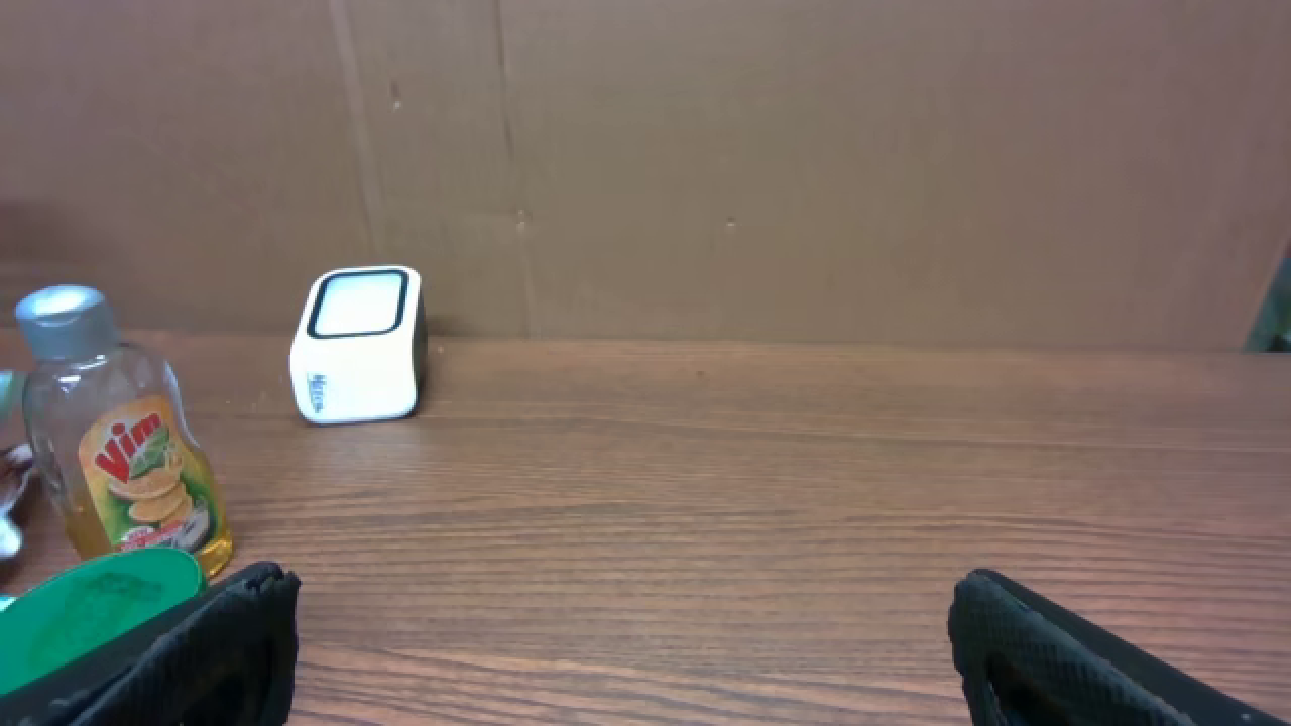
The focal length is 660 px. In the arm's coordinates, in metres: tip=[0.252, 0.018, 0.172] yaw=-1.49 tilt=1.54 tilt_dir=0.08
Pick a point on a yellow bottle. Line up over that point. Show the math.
Yellow bottle: at (132, 487)
Spot straight below the gripper: below the image
Error right in the image: about -0.245 m
Error up in the image: about 0.180 m
Image right, in the arm's axes = (cos(yaw), sin(yaw)) = (cos(-1.49), sin(-1.49)) = (0.081, -0.997)
Image up, in the arm's axes = (-sin(yaw), cos(yaw)) = (0.997, 0.081)
Move = error right * image right + error up * image up = -0.245 * (0.081, -0.997) + 0.180 * (0.997, 0.081) = (0.160, 0.259) m
Target = tip + move = (0.252, 0.018) + (0.160, 0.259) = (0.412, 0.277) m
Distance to move = sqrt(0.160^2 + 0.259^2) = 0.304 m
Lined up already (within 0.02 m)? 0.304 >= 0.02, so no
